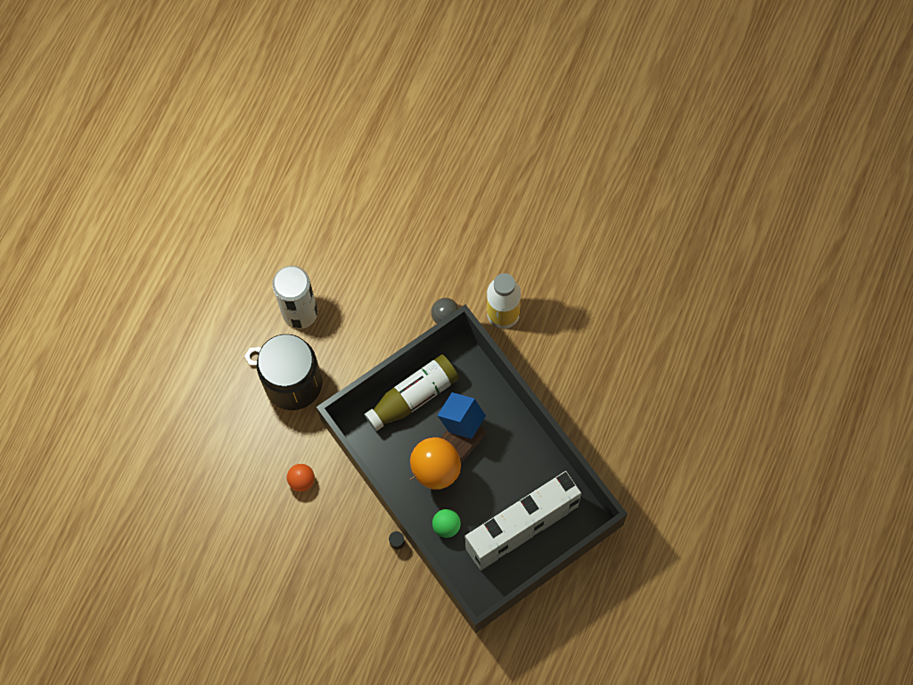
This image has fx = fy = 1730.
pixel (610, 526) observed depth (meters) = 2.4
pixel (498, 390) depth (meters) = 2.5
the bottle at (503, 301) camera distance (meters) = 2.5
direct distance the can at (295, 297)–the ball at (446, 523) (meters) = 0.4
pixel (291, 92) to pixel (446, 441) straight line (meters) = 0.6
